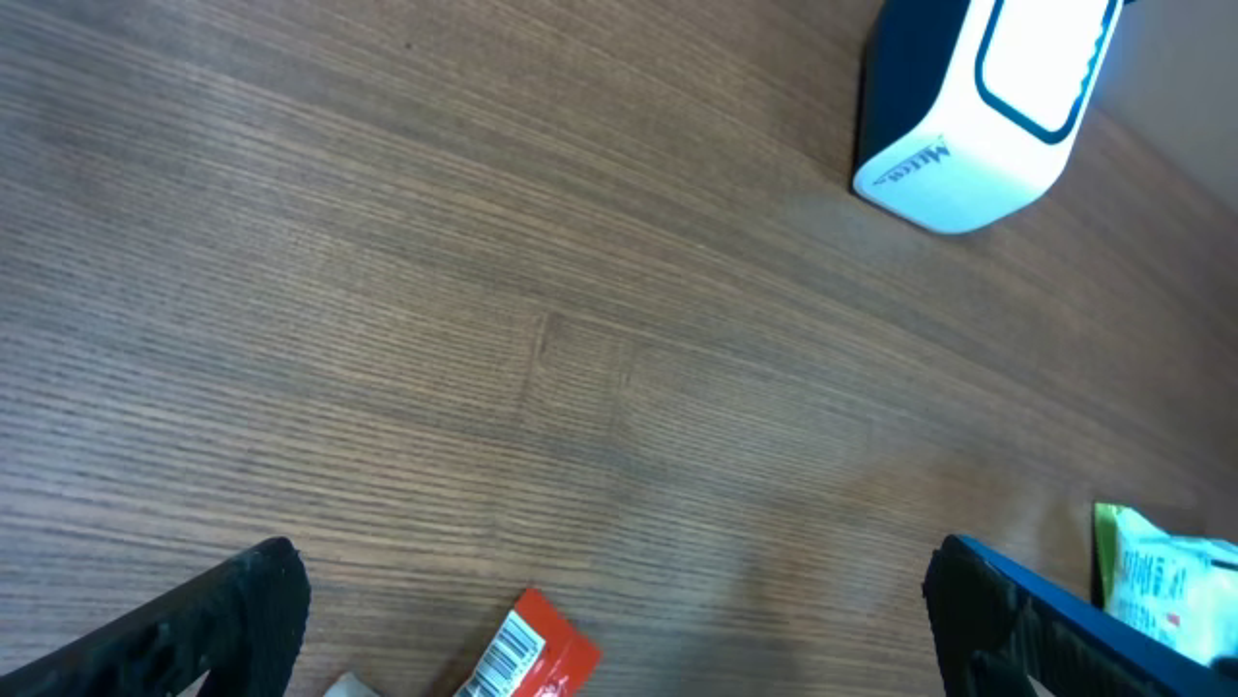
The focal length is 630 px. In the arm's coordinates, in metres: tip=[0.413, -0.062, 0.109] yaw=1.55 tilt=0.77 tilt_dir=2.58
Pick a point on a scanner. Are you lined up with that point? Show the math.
Scanner: at (987, 97)
Where the gripper would land, going straight down: (446, 514)
Offset right in the image ≈ 0.200 m
Offset up in the image ≈ 0.171 m
Image right, in the arm's axes = (cos(yaw), sin(yaw)) = (cos(1.55), sin(1.55)) = (0.021, 1.000)
Image up, in the arm's axes = (-sin(yaw), cos(yaw)) = (-1.000, 0.021)
Move = offset right × image right + offset up × image up = 0.200 × (0.021, 1.000) + 0.171 × (-1.000, 0.021) = (-0.167, 0.204) m
Goal = tip + move = (0.413, -0.062) + (-0.167, 0.204) = (0.246, 0.142) m
Distance to move = √((-0.167)² + 0.204²) = 0.264 m
Lined up (within 0.02 m)? 0.264 ≥ 0.02, so no
